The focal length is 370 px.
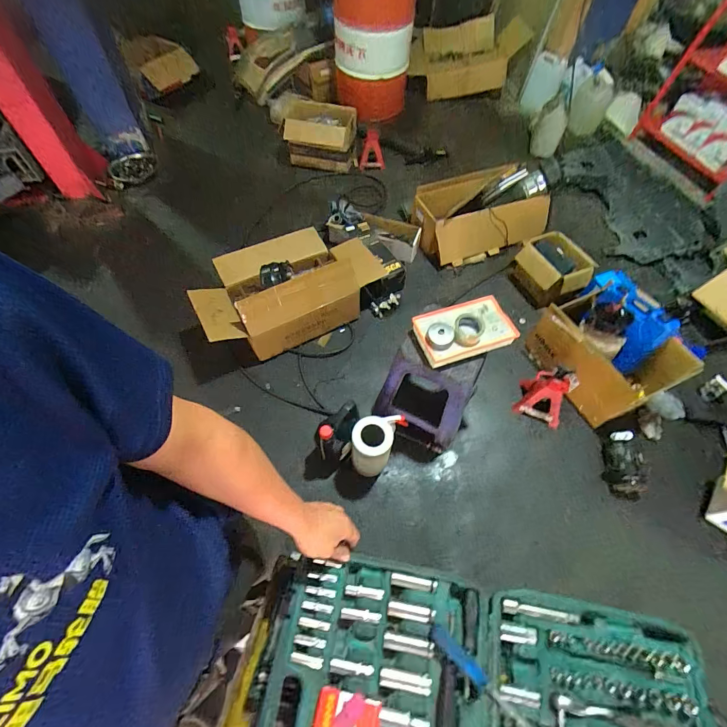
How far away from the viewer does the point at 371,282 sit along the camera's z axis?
1.872m

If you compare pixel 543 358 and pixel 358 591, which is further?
pixel 543 358

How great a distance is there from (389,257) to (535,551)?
5.004ft

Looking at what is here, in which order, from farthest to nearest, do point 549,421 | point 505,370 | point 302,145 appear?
point 302,145
point 505,370
point 549,421

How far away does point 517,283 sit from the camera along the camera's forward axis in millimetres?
2000

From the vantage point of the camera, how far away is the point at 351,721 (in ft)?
1.683

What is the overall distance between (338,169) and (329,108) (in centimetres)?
35.4

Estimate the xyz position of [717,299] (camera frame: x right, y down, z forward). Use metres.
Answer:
(1.768, -0.320, 1.835)

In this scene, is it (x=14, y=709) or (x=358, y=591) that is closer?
(x=14, y=709)

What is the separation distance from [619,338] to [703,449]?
618mm

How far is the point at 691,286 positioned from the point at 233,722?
287.2cm

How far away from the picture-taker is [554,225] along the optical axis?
2.258 meters

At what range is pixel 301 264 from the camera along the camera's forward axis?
1.931 meters

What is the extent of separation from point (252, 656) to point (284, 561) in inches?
6.43

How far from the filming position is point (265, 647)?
64.9 centimetres

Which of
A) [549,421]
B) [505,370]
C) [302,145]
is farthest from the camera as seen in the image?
[302,145]

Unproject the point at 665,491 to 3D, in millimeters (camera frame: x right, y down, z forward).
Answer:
(1307, 555, 1590)

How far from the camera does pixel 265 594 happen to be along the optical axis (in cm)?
65.5

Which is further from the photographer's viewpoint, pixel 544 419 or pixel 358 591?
pixel 544 419

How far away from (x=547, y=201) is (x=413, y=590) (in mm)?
2181

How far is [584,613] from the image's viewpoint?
0.618 metres

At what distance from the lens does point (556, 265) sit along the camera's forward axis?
1.827 metres

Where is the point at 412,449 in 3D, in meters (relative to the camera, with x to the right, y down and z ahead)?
(0.209, 0.367, 1.565)
